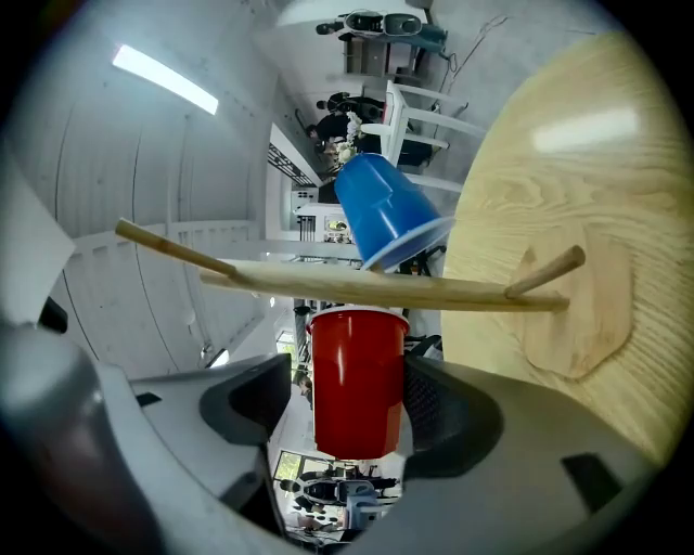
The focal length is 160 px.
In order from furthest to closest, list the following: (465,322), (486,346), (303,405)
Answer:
(303,405) > (465,322) > (486,346)

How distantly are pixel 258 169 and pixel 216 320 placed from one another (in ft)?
8.572

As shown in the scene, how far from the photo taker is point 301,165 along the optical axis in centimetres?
477.4

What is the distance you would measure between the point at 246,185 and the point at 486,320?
3.380 m

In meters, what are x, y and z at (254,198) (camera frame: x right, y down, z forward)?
(-1.604, -1.367, 2.559)

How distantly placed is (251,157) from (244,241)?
4.976 ft

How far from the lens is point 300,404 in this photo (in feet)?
15.894

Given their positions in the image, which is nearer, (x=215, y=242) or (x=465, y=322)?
(x=465, y=322)

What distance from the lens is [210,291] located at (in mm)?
1982

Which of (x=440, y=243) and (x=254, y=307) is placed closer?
(x=440, y=243)

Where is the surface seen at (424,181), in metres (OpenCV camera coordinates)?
(0.641, -0.757, 1.140)

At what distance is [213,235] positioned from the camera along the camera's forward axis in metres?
1.913

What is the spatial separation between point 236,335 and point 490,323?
11.232 feet

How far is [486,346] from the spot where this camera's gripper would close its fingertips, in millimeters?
271

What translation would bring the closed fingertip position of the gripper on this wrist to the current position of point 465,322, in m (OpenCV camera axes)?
(0.246, 0.039, 0.170)

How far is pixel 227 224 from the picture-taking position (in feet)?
6.564

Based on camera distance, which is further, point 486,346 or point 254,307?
point 254,307

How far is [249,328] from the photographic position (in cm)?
283.9

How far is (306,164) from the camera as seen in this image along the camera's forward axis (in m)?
4.673

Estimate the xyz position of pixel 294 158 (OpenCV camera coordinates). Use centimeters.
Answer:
(-150.1, -350.4, 421.0)

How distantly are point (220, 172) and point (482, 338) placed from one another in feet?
9.750

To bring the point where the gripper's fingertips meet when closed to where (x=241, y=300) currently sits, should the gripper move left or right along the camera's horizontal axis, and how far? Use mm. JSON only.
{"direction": "left", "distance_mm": 1899}

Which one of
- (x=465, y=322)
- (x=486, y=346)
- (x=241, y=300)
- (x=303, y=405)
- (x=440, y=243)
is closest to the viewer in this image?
(x=486, y=346)

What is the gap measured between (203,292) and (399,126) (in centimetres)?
274.9

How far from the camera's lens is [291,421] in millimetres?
4217

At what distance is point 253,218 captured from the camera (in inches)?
104.38

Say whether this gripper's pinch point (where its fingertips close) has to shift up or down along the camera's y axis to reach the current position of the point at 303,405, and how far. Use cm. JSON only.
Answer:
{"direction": "down", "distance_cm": 451.9}
